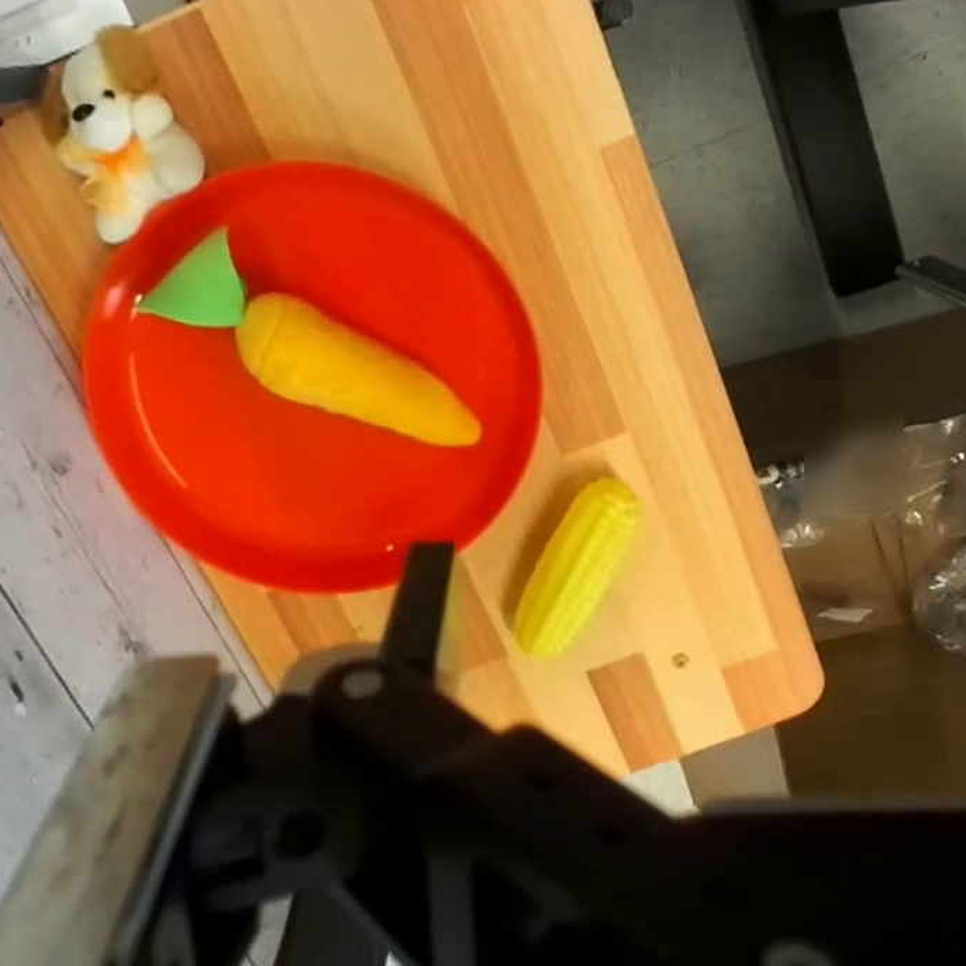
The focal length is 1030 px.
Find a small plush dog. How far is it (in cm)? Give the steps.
Location: (124, 137)
Edges: (74, 52), (157, 206)
Size in pixels = √((157 - 74)² + (206 - 52)²) = 175 px
Physical size ≈ 6.0 cm
Depth = focal length × physical size / size in pixels = 1030 × 6.0 / 175 = 35.3 cm
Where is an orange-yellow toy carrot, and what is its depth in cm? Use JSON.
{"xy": [351, 376], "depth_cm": 40.2}
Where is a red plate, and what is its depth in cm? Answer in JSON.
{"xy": [300, 494], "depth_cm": 44.9}
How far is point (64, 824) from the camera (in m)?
0.088
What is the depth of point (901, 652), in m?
1.131
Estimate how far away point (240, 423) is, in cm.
43.7
